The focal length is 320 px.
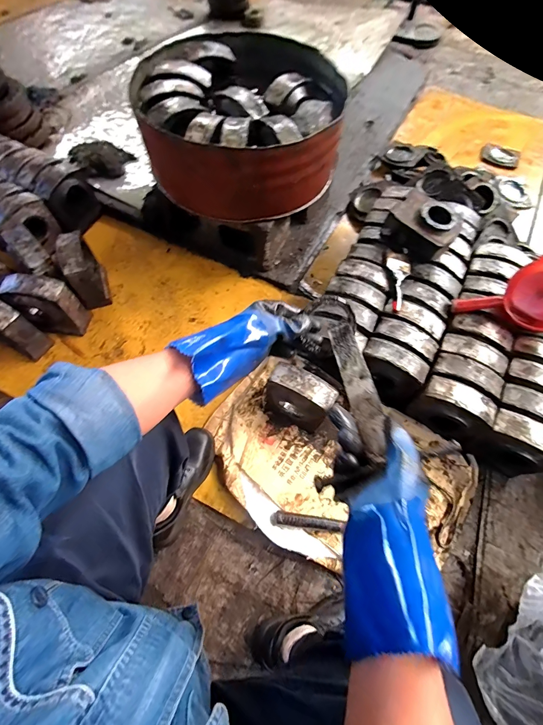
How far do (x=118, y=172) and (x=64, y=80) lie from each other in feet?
2.331

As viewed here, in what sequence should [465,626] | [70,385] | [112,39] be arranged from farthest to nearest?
1. [112,39]
2. [465,626]
3. [70,385]

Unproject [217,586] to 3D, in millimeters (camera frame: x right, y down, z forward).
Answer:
(-116, 480, 695)

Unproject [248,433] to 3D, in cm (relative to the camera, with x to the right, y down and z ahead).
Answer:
(-5.8, 17.7, 80.6)

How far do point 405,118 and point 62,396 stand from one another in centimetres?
170.8

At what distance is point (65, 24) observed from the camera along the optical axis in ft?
5.412

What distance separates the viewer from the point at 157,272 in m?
1.056

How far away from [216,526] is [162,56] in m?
1.202

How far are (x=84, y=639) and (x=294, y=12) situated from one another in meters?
2.544

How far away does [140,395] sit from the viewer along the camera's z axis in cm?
35.1

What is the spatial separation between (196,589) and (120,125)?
170.9 cm

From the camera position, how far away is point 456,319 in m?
0.825

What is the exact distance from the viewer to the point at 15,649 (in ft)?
0.676

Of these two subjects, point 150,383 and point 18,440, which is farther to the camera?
point 150,383

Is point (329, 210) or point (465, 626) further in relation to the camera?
point (329, 210)

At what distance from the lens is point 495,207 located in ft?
3.380

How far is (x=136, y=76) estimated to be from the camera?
2.668 feet

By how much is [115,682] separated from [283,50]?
4.169ft

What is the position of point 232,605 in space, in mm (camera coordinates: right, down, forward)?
(-81, 513, 682)

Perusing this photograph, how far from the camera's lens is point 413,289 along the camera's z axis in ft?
2.766

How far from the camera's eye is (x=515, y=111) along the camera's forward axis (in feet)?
4.676

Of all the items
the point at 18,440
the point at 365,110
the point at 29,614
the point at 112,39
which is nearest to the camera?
the point at 29,614

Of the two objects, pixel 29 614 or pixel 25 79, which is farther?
pixel 25 79
